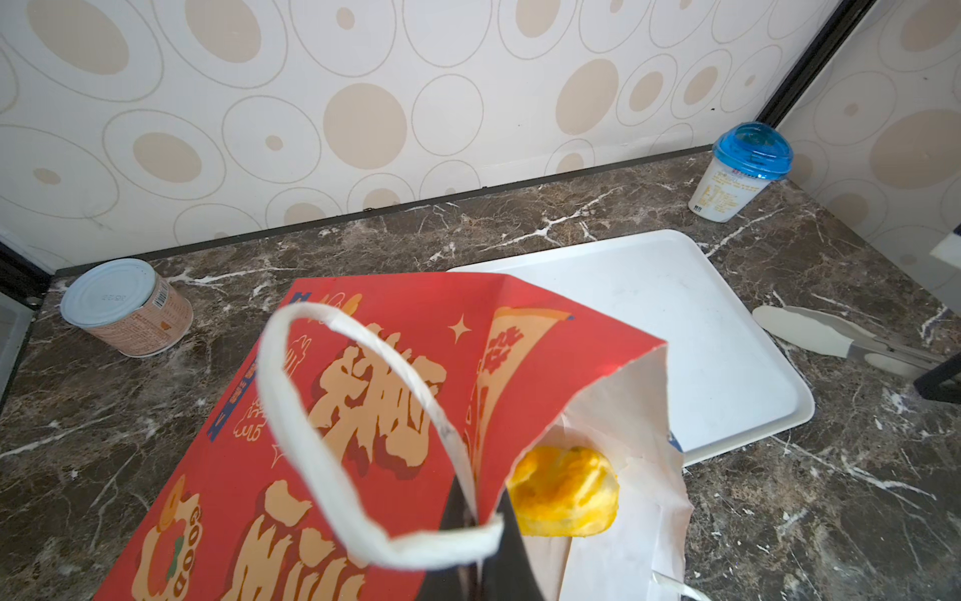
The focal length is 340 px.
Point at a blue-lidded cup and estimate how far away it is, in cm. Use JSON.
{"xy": [752, 159], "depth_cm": 44.8}
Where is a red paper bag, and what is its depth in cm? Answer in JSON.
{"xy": [505, 349], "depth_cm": 9.5}
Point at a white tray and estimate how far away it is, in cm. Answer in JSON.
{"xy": [645, 278], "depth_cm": 45.6}
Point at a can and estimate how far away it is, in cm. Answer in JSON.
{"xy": [118, 301], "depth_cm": 32.1}
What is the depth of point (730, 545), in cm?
30.1
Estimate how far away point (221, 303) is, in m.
0.396
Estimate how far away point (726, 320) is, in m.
0.427
